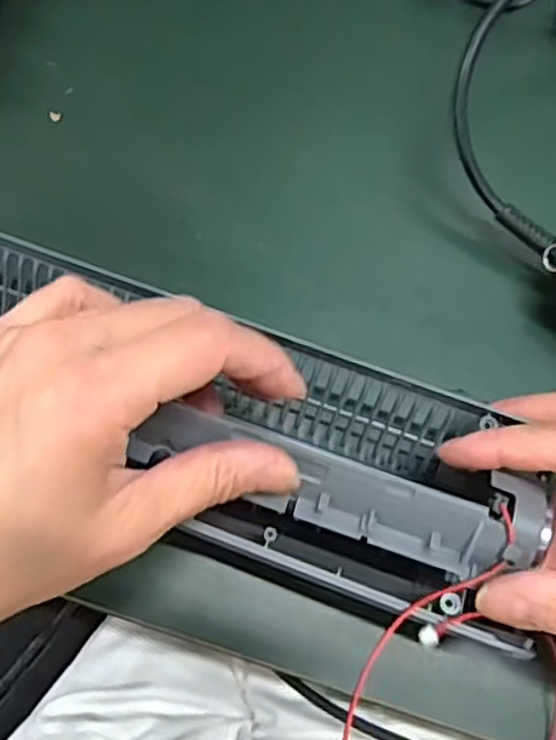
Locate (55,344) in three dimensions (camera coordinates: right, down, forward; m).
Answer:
(-0.066, -0.008, 0.213)

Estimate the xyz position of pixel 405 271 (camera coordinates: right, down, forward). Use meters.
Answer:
(0.065, -0.051, 0.375)

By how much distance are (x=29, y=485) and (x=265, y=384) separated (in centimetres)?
8.2

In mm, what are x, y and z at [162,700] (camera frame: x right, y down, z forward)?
(-71, 202, 463)

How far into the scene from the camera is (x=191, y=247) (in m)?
0.36

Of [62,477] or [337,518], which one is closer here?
[62,477]

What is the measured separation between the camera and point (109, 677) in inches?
19.54

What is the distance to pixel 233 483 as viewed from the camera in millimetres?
241

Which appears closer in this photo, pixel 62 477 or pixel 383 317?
pixel 62 477

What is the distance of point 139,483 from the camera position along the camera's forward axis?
0.742ft

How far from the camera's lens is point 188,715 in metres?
0.46

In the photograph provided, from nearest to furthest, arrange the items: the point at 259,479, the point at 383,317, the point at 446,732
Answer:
1. the point at 259,479
2. the point at 383,317
3. the point at 446,732

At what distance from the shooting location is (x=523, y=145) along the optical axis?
437mm

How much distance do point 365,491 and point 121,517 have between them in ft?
0.28

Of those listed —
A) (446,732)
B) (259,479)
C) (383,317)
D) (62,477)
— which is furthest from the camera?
(446,732)

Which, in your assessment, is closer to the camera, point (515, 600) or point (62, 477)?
point (62, 477)

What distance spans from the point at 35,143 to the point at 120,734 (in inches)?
13.46

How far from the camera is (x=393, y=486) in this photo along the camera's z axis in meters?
0.26

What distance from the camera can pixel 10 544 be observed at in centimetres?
20.3

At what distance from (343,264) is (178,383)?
0.18 metres

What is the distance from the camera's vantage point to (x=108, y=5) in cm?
40.1

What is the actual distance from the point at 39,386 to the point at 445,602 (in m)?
0.16

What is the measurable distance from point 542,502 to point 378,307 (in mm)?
128
